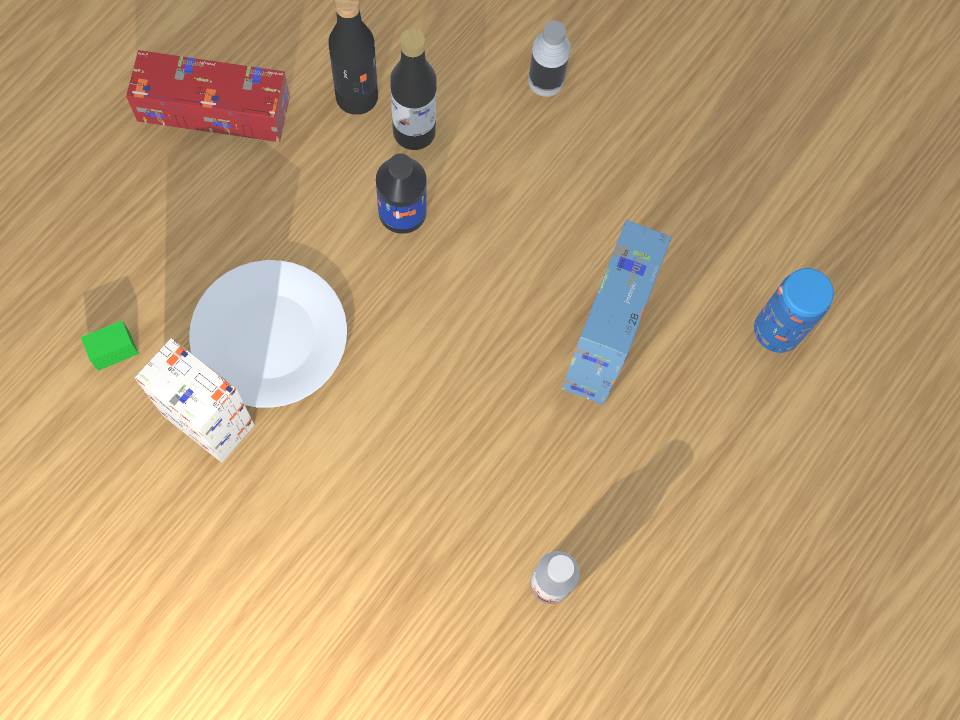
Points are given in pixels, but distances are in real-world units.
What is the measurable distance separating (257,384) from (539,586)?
1.477ft

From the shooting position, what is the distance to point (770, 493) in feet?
5.247

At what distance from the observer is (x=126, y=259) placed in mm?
1663

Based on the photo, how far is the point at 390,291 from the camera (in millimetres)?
1664

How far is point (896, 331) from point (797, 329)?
0.643ft

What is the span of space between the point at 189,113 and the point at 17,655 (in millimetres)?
733

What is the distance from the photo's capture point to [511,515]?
1576mm

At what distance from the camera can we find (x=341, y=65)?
1.628 m

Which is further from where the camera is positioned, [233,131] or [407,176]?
[233,131]

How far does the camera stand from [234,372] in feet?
5.289

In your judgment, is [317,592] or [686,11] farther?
[686,11]

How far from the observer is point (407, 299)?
5.452 ft

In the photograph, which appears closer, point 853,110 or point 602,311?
point 602,311

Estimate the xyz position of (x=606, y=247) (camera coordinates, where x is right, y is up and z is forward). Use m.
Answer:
(0.173, 0.154, 1.698)

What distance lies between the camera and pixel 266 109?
1664 mm

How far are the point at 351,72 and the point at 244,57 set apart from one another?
21.5cm

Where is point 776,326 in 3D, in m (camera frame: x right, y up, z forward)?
(0.379, 0.043, 1.587)

